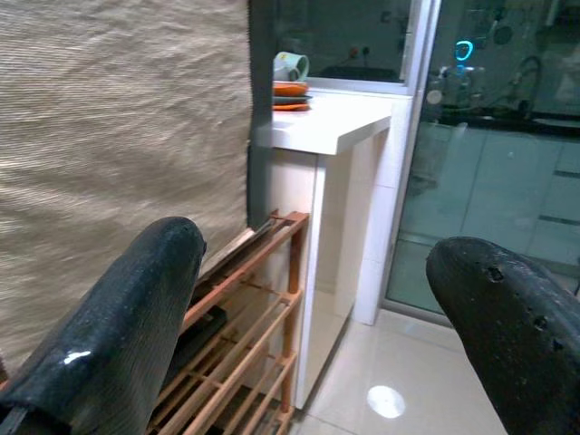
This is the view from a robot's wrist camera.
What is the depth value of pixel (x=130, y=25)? 28.6 cm
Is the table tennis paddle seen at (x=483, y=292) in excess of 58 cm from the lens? No table tennis paddle in view
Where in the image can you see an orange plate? (x=291, y=90)
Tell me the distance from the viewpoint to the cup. 100.1 cm
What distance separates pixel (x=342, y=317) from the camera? 107.9 cm
